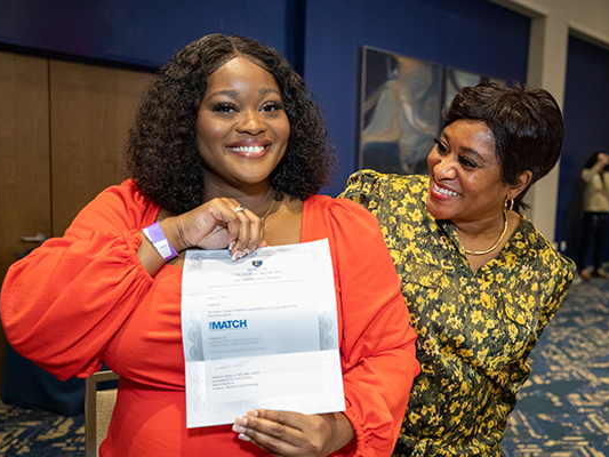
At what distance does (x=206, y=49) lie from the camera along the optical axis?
1.02 metres

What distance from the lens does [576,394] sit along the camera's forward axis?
331cm

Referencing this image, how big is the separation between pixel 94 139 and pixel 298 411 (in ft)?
9.32

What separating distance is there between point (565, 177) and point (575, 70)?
152 cm

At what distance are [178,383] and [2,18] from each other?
2623 millimetres

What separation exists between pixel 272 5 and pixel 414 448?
334 cm

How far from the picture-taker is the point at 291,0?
3.78m

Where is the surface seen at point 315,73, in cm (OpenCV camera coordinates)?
(9, -123, 382)

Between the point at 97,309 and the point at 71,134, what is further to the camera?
the point at 71,134

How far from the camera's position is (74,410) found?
112 inches

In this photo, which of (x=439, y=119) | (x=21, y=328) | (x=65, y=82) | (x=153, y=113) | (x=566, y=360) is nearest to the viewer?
(x=21, y=328)

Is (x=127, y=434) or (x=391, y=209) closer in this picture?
(x=127, y=434)

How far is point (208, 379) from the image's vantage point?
875 mm

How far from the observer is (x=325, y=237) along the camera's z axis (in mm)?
1054

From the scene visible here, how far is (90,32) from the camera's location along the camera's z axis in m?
2.95

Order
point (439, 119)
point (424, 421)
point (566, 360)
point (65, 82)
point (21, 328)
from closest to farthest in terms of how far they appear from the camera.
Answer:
point (21, 328) < point (424, 421) < point (65, 82) < point (566, 360) < point (439, 119)

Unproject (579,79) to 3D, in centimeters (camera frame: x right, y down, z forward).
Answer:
(398, -215, 693)

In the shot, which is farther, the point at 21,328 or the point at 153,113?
the point at 153,113

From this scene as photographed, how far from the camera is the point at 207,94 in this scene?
3.31ft

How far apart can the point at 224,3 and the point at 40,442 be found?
9.89 feet

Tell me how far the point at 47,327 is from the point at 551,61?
6.53m

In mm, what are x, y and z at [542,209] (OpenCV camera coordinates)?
(3061, -243, 6186)

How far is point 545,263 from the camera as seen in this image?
1483mm
